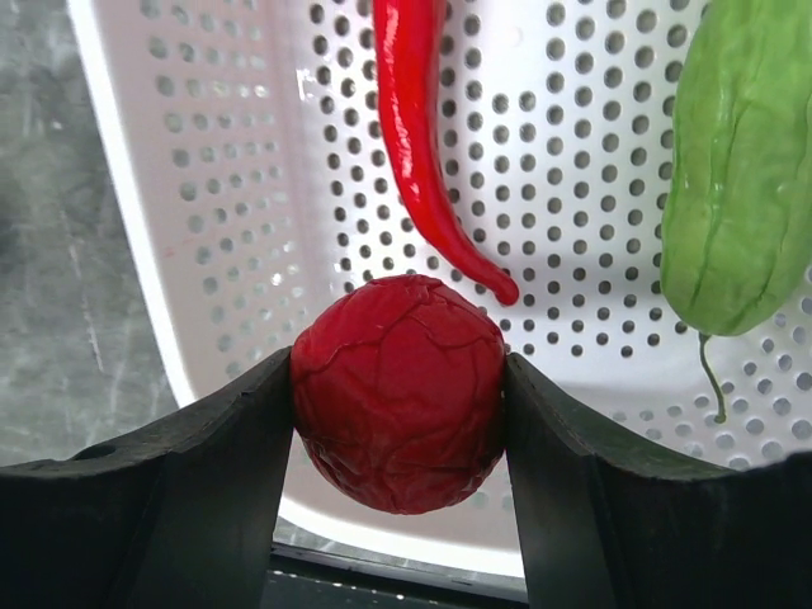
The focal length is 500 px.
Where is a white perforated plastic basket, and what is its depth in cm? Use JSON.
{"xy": [235, 104], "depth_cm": 19.4}
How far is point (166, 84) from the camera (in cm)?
16.5
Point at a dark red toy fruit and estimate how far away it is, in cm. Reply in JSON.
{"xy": [399, 367], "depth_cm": 11.9}
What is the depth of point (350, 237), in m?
0.235
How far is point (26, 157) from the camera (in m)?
0.270
